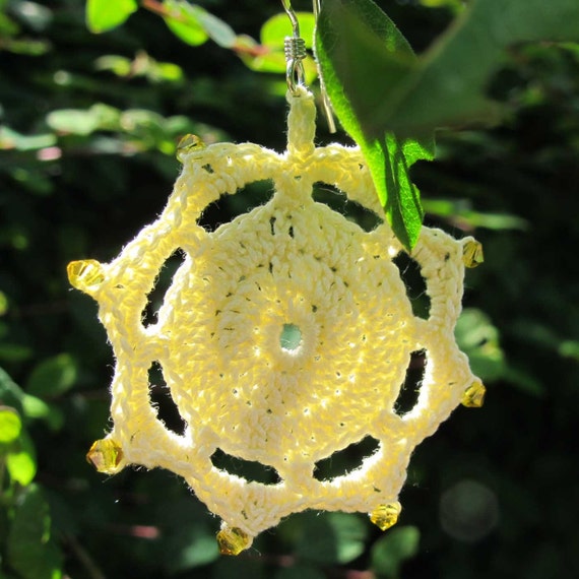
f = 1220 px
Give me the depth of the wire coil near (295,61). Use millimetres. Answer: roughly 143 millimetres
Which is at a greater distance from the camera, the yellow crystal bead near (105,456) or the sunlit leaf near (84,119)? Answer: the sunlit leaf
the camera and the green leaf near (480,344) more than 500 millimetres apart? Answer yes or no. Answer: no
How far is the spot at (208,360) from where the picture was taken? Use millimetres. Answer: roughly 144 millimetres
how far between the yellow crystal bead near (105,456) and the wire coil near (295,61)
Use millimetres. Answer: roughly 50 millimetres
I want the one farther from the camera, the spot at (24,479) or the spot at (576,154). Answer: the spot at (576,154)
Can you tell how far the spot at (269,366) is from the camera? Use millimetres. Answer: roughly 147 millimetres
